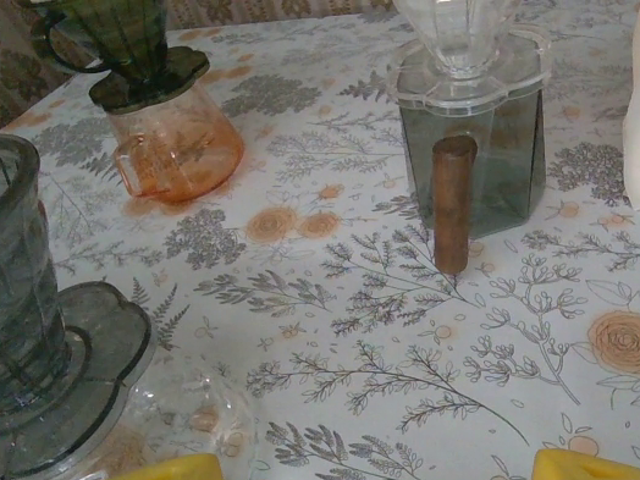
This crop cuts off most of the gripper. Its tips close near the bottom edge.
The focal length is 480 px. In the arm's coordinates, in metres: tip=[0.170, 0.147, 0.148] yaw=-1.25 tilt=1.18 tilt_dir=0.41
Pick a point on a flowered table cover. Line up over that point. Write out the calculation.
Flowered table cover: pixel (594, 330)
Spot straight below the gripper: below the picture
Gap right in the picture ≈ 0.092 m
Gap up in the picture ≈ 0.119 m
Picture right, in the arm's axes = (cos(yaw), sin(yaw)) = (cos(-1.25), sin(-1.25)) = (0.315, -0.949)
Picture up, in the arm's axes = (-sin(yaw), cos(yaw)) = (0.949, 0.315)
Move = gap right × picture right + gap up × picture up = 0.092 × (0.315, -0.949) + 0.119 × (0.949, 0.315) = (0.142, -0.050) m
New position = tip + move = (0.170, 0.147) + (0.142, -0.050) = (0.312, 0.097) m
Length of the move = √(0.142² + (-0.050)²) = 0.151 m
Lined up before the move (within 0.02 m)? 0.151 ≥ 0.02, so no
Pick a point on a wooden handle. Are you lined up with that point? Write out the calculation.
Wooden handle: pixel (453, 152)
Spot straight below the gripper: below the picture
Gap right in the picture ≈ 0.033 m
Gap up in the picture ≈ 0.167 m
Picture right, in the arm's axes = (cos(yaw), sin(yaw)) = (cos(-1.25), sin(-1.25)) = (0.315, -0.949)
Picture up, in the arm's axes = (-sin(yaw), cos(yaw)) = (0.949, 0.315)
Move = gap right × picture right + gap up × picture up = 0.033 × (0.315, -0.949) + 0.167 × (0.949, 0.315) = (0.169, 0.021) m
New position = tip + move = (0.170, 0.147) + (0.169, 0.021) = (0.339, 0.168) m
Length of the move = √(0.169² + 0.021²) = 0.170 m
Lined up (within 0.02 m)? 0.170 ≥ 0.02, so no
